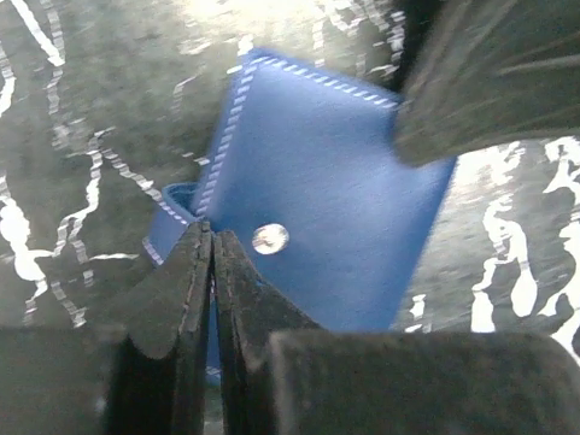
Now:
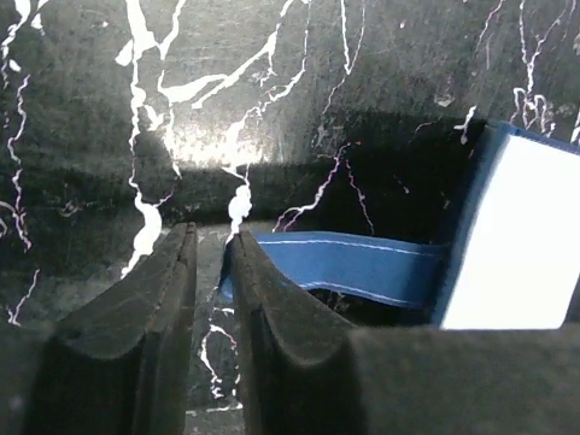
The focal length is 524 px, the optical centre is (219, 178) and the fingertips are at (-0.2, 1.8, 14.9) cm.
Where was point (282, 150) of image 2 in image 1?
[28, 161]
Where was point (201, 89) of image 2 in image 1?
out of view
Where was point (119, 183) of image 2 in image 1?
out of view
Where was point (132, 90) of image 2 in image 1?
out of view
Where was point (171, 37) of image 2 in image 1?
out of view
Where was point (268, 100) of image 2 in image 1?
out of view
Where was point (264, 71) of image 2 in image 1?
out of view
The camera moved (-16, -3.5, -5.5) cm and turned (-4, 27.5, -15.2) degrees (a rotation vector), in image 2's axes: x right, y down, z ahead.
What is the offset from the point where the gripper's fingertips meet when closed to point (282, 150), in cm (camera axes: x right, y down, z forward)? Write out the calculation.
Match in image 1: (28, 161)
Lens distortion: small
Without the rotation = (28, 161) rotated by (4, -27.5, 15.2) degrees = (-330, -2)
Disparity in x = -330 - 282 = -612 px
Pixels from centre = -330 - 219 = -549 px
Depth = (focal length · move right - pixels from centre · move ahead) / disparity = (524 · (-16) - (-549) · (-5.5)) / (-612) = (-8384 - 3019.5) / (-612) = -11403.5 / (-612) = 18.6 cm
Right of the camera = (x - centre x) · depth / focal length = (282 - 219) · 18.6 / 524 = 2.2 cm
Down from the camera = (y - centre y) · depth / focal length = (150 - 178) · 18.6 / 524 = -1.0 cm
Offset = (right, down, depth) - fingertips = (2.2, -1.0, 18.6) - (-0.2, 1.8, 14.9) = (2.4, -2.8, 3.7) cm
Would the fingertips close on that exact spot? no
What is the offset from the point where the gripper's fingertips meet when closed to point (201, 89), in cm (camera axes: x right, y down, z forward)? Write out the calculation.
Match in image 1: out of view, so can't triangulate
Depth by eye ≈ 16.9 cm
Right of the camera = (x - centre x) · depth / focal length = (201 - 219) · 16.9 / 524 = -0.6 cm
Down from the camera = (y - centre y) · depth / focal length = (89 - 178) · 16.9 / 524 = -2.9 cm
Offset = (right, down, depth) - fingertips = (-0.6, -2.9, 16.9) - (-0.2, 1.8, 14.9) = (-0.4, -4.7, 2.0) cm
Would the fingertips close on that exact spot? no
